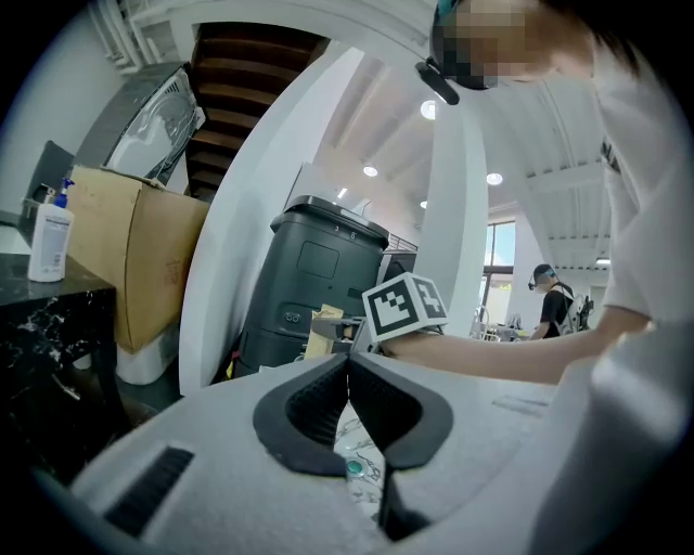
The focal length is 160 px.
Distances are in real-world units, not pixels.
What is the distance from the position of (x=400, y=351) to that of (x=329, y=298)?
1.725 ft

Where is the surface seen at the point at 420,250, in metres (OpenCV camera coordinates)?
(0.344, -0.112, 0.748)

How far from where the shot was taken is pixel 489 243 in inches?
191.91

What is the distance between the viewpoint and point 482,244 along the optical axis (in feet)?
1.951

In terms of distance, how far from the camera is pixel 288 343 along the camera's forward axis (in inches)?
24.55

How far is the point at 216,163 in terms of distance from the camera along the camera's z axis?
143.2cm

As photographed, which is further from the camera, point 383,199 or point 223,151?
point 383,199

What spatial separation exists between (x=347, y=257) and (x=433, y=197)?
0.540 metres

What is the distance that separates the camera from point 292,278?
631 millimetres

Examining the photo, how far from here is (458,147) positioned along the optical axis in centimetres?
62.0

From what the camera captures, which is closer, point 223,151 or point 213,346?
point 213,346

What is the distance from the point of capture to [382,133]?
432.7 centimetres

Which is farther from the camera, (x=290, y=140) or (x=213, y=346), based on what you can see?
(x=290, y=140)

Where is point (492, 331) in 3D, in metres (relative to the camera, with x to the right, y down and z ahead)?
(4.132, 1.636, 3.673)

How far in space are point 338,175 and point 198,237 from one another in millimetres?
5719

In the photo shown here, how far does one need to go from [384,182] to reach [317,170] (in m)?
4.827

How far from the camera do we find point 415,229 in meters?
6.380

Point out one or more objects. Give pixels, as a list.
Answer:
- green drain plug [355,468]
